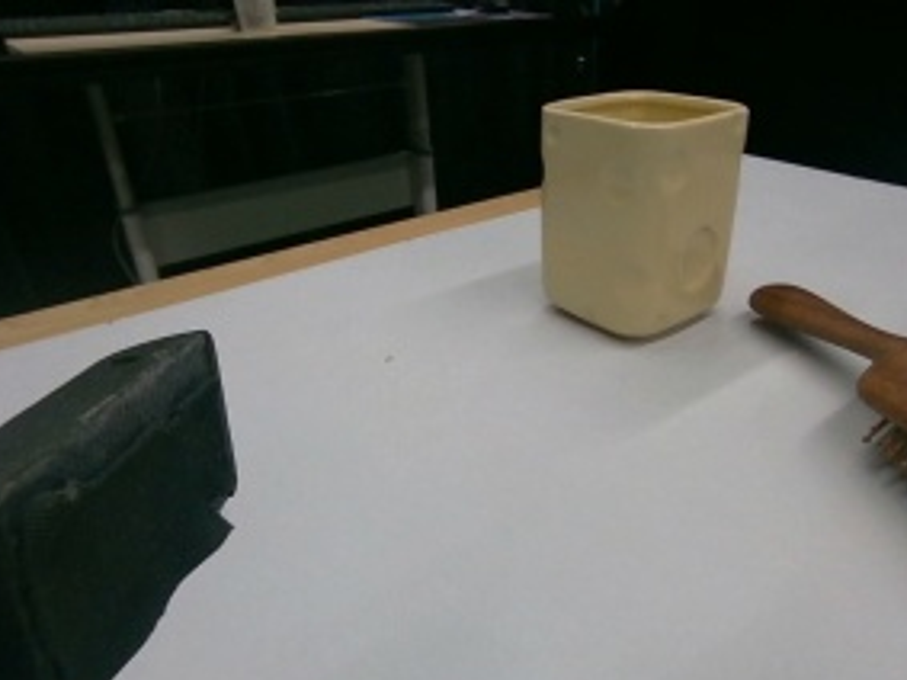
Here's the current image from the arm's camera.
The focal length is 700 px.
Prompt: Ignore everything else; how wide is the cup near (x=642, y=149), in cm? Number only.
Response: 9.6

